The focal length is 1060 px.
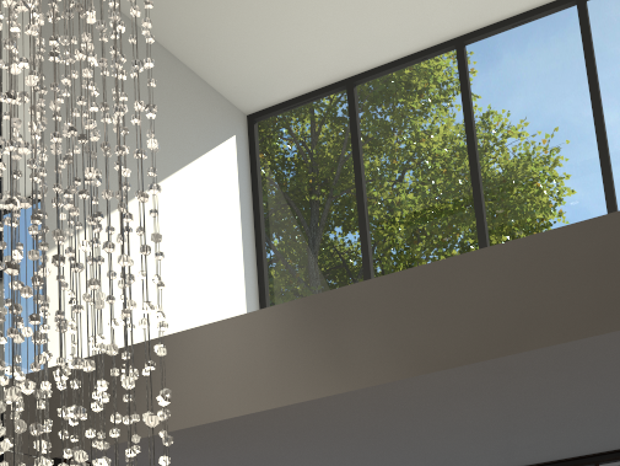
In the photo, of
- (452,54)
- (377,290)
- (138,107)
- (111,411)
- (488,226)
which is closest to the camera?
(138,107)

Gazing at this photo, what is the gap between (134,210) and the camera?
6864 millimetres

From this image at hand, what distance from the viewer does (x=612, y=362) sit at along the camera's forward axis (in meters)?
4.60

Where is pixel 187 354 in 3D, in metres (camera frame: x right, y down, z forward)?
(-0.61, 0.60, 5.24)

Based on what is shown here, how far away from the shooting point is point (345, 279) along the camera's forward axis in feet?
25.3

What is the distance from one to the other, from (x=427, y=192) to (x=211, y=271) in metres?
1.61

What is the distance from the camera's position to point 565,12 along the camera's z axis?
7.58 m

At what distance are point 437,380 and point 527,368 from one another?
395 millimetres

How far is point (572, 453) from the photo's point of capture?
625 centimetres

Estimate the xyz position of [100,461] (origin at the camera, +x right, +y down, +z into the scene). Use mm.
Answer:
(-729, 781, 3601)

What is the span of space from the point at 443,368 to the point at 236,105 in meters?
4.40

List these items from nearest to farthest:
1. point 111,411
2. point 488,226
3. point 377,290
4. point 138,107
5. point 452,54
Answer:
point 138,107, point 377,290, point 111,411, point 488,226, point 452,54

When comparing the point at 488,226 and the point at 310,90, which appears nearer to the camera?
the point at 488,226

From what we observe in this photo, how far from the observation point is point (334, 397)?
15.7 feet

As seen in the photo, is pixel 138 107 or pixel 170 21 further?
pixel 170 21

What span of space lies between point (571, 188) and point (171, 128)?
8.94ft

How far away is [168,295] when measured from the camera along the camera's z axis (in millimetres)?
6928

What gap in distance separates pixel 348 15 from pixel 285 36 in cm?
47

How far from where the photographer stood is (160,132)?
292 inches

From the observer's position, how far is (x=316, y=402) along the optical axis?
4.84 meters

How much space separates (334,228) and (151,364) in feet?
14.4

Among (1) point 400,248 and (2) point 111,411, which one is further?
(1) point 400,248

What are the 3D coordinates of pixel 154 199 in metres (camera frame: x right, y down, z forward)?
(-1.01, -0.20, 7.10)
